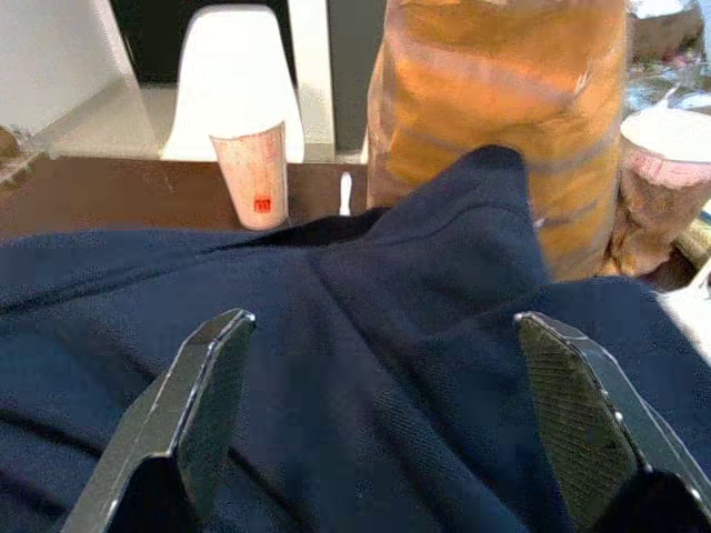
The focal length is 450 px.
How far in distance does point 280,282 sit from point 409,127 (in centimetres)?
13.3

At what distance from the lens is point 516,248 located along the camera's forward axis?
153 millimetres

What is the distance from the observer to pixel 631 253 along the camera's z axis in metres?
0.36

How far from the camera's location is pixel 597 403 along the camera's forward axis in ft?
0.25

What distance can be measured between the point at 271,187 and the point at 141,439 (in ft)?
1.37

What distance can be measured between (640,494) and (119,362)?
0.502 ft

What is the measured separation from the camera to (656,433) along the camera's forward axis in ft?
0.23

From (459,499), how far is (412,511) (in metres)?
0.01

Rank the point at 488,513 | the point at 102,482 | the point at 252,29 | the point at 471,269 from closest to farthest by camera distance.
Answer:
the point at 102,482
the point at 488,513
the point at 471,269
the point at 252,29

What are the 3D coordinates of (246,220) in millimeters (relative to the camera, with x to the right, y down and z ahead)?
(-123, -48, 481)

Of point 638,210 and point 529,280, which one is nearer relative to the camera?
point 529,280

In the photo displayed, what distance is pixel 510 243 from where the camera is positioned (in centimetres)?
15.5

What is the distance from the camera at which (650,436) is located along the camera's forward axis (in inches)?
2.73

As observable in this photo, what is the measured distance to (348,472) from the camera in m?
0.13

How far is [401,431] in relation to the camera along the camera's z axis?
0.422ft

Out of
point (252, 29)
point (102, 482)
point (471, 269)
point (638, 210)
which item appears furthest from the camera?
point (252, 29)

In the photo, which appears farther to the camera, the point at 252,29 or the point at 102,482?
the point at 252,29

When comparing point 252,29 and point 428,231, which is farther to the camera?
point 252,29

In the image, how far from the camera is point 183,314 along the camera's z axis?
16.7 centimetres

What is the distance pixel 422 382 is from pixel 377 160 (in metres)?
0.20

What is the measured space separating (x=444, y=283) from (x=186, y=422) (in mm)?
107

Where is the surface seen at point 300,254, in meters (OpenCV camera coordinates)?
(-0.027, -0.005, 0.200)

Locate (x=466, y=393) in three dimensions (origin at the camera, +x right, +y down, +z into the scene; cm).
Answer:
(3.0, 3.7, 13.0)
